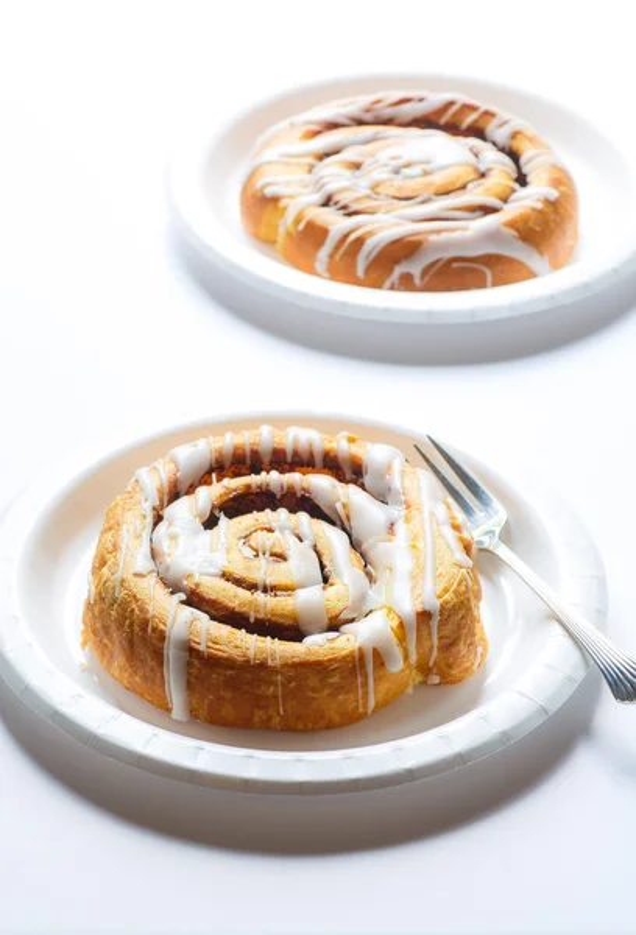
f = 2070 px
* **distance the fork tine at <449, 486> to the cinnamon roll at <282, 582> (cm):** 7.7
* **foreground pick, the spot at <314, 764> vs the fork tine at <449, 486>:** spot at <314, 764>
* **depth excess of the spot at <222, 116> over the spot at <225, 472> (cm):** 22.4
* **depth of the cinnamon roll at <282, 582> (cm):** 57.2
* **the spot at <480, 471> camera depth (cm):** 63.3
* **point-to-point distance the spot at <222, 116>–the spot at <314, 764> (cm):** 37.4
